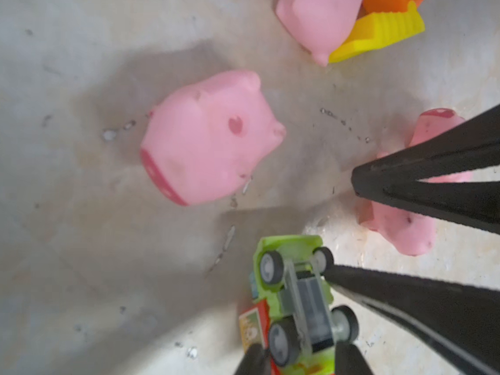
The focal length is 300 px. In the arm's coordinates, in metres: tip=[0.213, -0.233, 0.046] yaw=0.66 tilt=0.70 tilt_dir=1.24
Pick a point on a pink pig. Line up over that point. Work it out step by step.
Pink pig: at (212, 130)
Where the gripper would land: (290, 345)
Offset right in the picture ≈ -0.023 m
Offset up in the picture ≈ 0.063 m
Picture right, in the arm's axes = (cos(yaw), sin(yaw)) = (cos(0.66), sin(0.66)) = (0.790, 0.613)
Picture up, in the arm's axes = (-sin(yaw), cos(yaw)) = (-0.613, 0.790)
Move = offset right × picture right + offset up × picture up = -0.023 × (0.790, 0.613) + 0.063 × (-0.613, 0.790) = (-0.057, 0.036) m
Target = tip + move = (0.213, -0.233) + (-0.057, 0.036) = (0.156, -0.197) m
Length of the move = √((-0.057)² + 0.036²) = 0.067 m
Lined up before moving (within 0.02 m)? 0.067 ≥ 0.02, so no
